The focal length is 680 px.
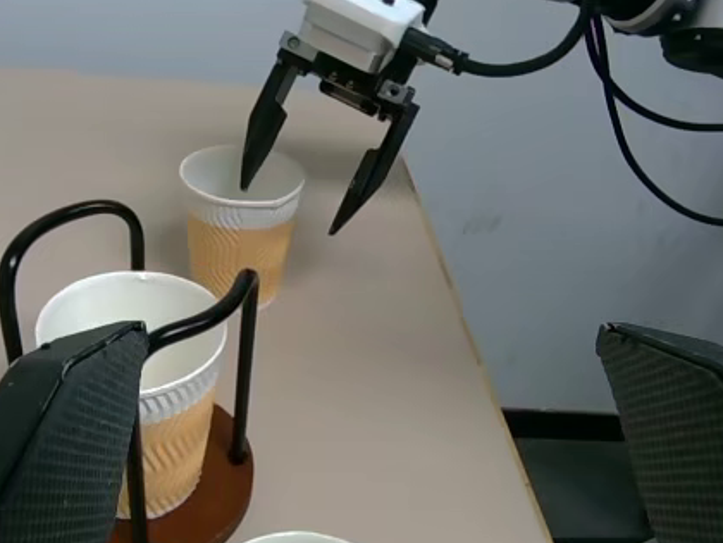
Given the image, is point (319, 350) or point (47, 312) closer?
point (47, 312)

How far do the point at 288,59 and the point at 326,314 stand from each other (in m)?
0.152

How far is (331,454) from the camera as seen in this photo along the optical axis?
0.338 metres

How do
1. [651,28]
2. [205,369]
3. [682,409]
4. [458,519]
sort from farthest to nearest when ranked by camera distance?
[651,28]
[458,519]
[205,369]
[682,409]

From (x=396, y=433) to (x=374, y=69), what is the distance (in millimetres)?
190

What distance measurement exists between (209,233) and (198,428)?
146mm

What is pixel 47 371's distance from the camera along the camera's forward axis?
7.3 cm

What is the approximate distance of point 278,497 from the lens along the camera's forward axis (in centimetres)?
31.1

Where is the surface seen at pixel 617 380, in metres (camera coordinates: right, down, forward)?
(0.038, 0.016, 0.103)

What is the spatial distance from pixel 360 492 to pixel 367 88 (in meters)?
0.212

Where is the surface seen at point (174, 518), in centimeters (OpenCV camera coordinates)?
(-8.0, 10.7, 28.2)

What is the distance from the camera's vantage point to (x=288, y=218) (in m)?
0.393

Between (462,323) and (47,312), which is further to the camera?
(462,323)

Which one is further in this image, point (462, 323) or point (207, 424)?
point (462, 323)

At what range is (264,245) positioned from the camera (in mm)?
389

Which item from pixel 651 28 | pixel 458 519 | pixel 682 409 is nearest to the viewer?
pixel 682 409

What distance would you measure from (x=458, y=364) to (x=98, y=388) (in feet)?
1.119

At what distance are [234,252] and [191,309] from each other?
0.367ft

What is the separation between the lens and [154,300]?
276mm

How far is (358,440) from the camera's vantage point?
34.9cm

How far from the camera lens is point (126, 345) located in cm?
9.3

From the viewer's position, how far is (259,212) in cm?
37.4

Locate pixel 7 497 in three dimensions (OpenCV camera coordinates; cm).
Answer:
(-3.2, 2.1, 5.8)
